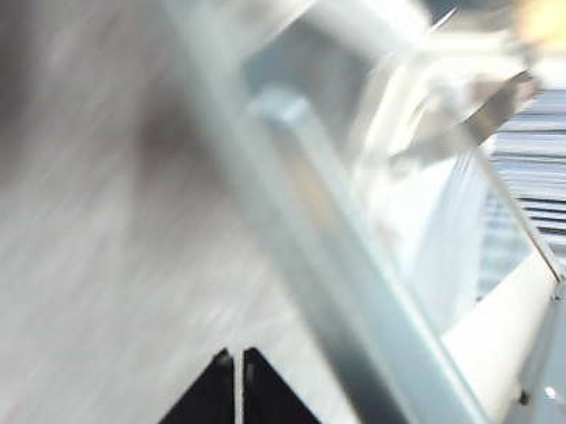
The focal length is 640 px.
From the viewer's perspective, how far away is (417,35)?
1.113 feet

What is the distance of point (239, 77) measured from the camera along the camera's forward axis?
0.526ft

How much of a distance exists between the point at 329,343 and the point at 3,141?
98mm

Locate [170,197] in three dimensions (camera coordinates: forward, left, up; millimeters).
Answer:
(228, 41, 5)

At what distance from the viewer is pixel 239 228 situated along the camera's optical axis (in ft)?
0.91

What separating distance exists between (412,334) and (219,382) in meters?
0.05

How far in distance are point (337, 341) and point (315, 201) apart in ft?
0.10

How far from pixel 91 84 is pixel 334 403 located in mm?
300

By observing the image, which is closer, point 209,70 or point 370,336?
point 370,336

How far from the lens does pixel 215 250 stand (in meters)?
0.26

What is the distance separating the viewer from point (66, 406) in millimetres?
192

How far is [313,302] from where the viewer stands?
0.429 feet

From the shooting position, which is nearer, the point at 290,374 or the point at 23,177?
the point at 23,177

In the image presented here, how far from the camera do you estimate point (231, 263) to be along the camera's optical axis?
27.4cm

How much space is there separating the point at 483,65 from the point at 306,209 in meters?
0.26

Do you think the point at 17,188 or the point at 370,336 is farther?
the point at 17,188

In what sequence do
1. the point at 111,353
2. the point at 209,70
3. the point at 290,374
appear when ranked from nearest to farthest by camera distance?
the point at 209,70 → the point at 111,353 → the point at 290,374

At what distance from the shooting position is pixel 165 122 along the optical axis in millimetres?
221

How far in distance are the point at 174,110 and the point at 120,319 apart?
0.248ft

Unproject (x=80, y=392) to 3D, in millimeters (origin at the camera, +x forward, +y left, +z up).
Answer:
(198, 64, -57)

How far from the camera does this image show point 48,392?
18.5 centimetres

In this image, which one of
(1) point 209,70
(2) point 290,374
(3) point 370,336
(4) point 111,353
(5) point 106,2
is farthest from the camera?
(2) point 290,374

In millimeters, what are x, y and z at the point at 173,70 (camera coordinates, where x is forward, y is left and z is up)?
(221, 38, 49)
